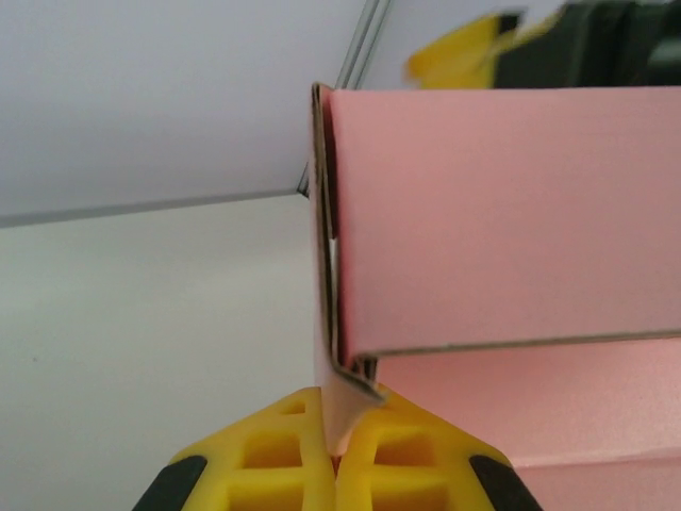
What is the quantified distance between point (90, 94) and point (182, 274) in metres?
0.207

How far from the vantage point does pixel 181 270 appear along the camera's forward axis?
0.454m

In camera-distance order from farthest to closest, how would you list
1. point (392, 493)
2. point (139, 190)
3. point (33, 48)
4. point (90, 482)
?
point (139, 190), point (33, 48), point (90, 482), point (392, 493)

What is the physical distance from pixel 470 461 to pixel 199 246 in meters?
0.486

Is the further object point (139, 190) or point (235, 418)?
point (139, 190)

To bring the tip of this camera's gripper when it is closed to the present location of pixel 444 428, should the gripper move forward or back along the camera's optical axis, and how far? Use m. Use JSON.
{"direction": "back", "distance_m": 0.021}

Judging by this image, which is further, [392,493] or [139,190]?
[139,190]

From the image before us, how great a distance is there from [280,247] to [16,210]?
29.9 centimetres

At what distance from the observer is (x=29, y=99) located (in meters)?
0.389

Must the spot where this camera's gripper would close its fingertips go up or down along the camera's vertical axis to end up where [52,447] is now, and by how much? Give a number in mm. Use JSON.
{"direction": "down", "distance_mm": 85}

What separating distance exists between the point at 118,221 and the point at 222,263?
0.132 metres

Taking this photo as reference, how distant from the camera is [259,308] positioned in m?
0.448

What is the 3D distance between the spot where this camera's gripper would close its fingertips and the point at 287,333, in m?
0.345

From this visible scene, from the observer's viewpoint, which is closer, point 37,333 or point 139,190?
point 37,333

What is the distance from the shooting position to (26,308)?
33.8cm

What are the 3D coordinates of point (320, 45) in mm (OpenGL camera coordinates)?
(-24, 317, -626)

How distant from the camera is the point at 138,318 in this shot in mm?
373

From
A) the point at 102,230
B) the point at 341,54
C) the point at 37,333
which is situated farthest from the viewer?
the point at 341,54

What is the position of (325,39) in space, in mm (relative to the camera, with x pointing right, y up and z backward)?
(-17, 325, -625)

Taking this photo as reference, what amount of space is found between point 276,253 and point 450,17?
0.431 m

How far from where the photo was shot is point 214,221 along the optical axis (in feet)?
1.883

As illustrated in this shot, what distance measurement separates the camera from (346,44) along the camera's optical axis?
0.662 metres

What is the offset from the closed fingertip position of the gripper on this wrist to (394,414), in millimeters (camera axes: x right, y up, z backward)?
(9, 6, 17)

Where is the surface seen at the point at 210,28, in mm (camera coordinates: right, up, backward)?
(-148, 265, -483)

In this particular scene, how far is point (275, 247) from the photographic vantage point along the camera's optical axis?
1.882 ft

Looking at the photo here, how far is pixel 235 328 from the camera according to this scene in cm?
40.9

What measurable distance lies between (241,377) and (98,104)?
32.5cm
